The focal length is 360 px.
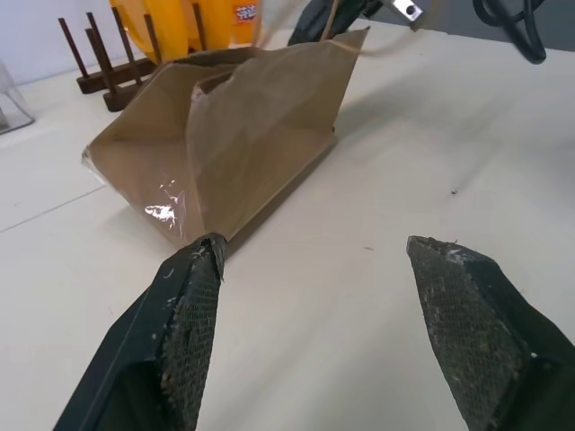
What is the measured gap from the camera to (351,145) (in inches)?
13.33

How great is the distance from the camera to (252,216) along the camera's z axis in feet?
0.83

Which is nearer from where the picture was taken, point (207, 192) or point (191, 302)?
point (191, 302)

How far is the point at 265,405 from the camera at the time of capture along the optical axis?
160 millimetres

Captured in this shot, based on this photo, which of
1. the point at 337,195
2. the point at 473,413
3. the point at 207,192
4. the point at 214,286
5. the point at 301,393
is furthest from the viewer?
the point at 337,195

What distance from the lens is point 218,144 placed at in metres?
0.21

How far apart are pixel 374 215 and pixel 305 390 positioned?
14.0 centimetres

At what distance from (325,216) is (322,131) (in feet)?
0.30

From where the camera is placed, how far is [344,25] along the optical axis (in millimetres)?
283

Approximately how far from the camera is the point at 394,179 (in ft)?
0.96

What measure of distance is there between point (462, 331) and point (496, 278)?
1.3cm

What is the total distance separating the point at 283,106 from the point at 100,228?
0.551ft

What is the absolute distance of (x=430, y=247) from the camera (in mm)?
91

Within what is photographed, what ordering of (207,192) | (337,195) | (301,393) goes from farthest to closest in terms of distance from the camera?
(337,195) → (207,192) → (301,393)

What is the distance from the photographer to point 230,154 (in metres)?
0.22

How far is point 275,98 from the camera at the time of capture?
241mm

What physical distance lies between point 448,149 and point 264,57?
19.9 cm

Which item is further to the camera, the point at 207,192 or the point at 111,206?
the point at 111,206

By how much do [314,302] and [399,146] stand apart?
192 millimetres

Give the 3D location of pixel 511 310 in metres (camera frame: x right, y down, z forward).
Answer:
(0.040, 0.017, 0.064)

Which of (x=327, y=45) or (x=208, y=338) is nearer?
(x=208, y=338)

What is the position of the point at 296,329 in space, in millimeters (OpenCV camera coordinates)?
(5, 61, 193)

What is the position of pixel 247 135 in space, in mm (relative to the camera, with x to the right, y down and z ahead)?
(-26, -54, 232)
